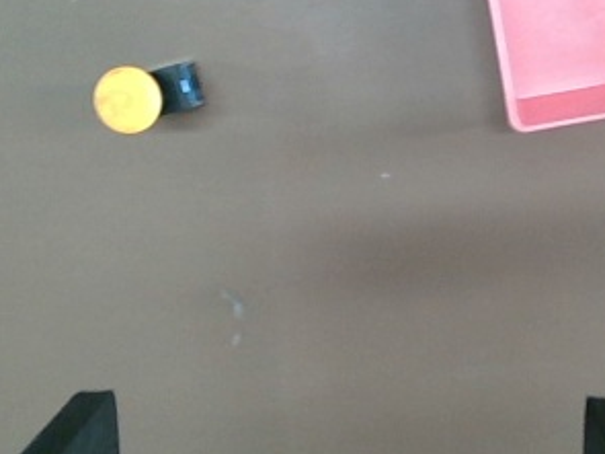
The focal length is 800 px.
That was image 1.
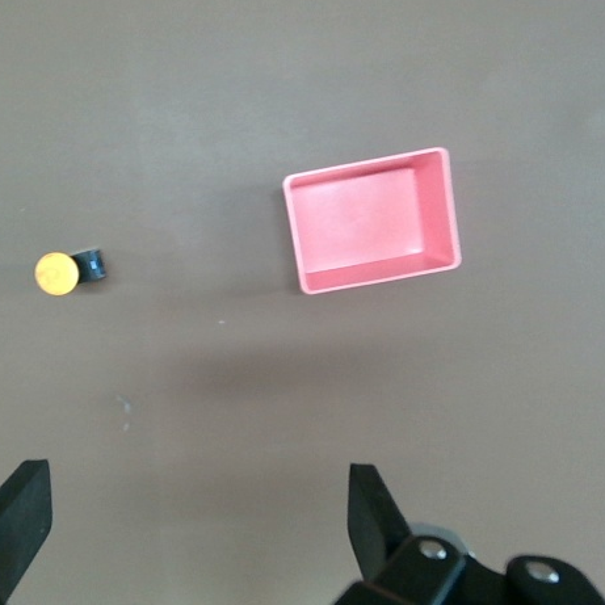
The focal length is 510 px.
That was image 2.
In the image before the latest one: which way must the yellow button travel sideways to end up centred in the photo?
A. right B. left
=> A
